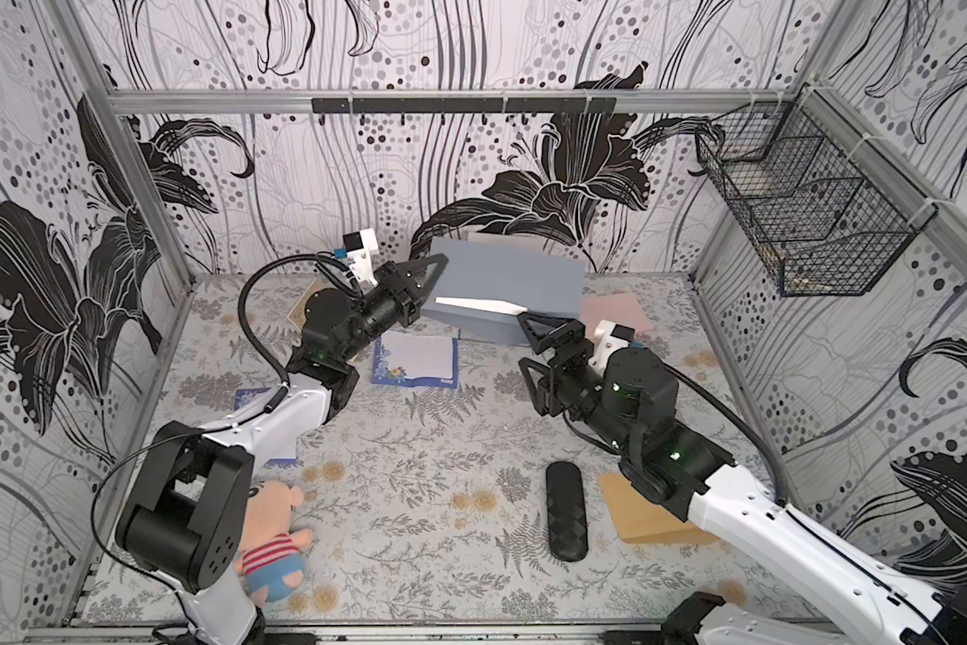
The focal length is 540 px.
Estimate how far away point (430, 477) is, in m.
0.93
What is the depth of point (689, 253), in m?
1.23
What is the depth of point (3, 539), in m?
0.74
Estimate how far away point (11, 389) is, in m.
0.74
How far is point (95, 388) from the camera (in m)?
0.94
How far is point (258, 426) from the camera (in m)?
0.54
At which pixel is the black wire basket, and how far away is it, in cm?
(808, 190), 91.2 cm
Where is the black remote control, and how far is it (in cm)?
(564, 478), 90.7 cm
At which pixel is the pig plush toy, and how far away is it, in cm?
(269, 564), 78.1 cm
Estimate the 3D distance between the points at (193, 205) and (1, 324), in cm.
46.9
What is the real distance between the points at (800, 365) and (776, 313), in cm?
11.4
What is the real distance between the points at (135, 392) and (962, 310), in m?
1.31
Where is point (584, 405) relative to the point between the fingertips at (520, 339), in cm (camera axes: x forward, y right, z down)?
-11.4, 5.2, 7.5
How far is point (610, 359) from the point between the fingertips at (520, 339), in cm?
18.6
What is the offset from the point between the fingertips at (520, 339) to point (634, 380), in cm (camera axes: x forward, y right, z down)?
-19.8, 7.7, 3.7
